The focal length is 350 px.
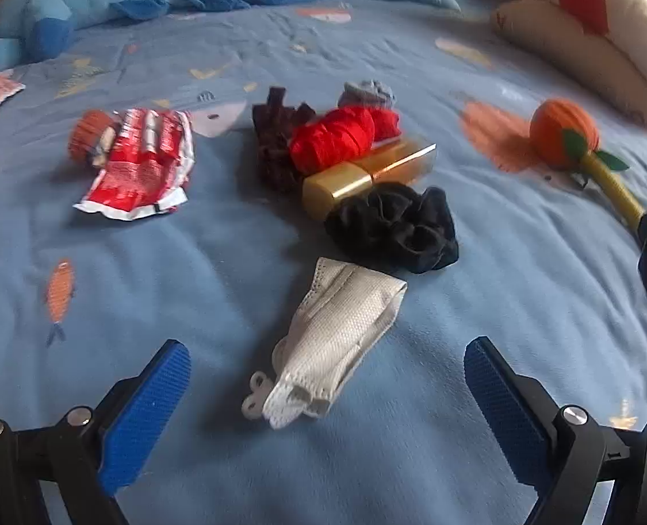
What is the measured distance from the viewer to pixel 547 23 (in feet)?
1.88

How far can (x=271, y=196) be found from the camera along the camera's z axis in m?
0.24

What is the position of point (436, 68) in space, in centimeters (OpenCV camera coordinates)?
(17.7, -30.3, 47.3)

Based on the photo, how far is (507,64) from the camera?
0.56 m

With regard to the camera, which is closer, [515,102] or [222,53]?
[515,102]

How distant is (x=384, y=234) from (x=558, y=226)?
165 millimetres

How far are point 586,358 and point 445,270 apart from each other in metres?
0.11

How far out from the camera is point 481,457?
0.442 feet

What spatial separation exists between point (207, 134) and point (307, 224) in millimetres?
148

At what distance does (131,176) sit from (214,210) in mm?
81

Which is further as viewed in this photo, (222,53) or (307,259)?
(222,53)

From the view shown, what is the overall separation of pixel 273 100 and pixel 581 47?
747mm

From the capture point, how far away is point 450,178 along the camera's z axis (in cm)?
26.9

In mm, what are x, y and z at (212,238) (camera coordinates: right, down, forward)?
(-70, -15, 214)

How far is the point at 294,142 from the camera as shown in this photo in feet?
0.78

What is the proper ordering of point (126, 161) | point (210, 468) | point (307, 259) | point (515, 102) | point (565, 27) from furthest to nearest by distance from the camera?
point (565, 27), point (515, 102), point (126, 161), point (307, 259), point (210, 468)

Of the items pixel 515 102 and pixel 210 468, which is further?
pixel 515 102

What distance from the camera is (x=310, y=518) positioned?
0.12 m

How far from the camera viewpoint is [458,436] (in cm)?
14.1

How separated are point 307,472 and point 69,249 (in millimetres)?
204

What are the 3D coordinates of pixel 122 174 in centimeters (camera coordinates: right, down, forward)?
(-15.6, -6.6, 23.7)

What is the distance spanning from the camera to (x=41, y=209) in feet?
0.73

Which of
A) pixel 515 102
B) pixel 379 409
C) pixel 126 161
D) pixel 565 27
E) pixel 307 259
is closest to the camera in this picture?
pixel 379 409
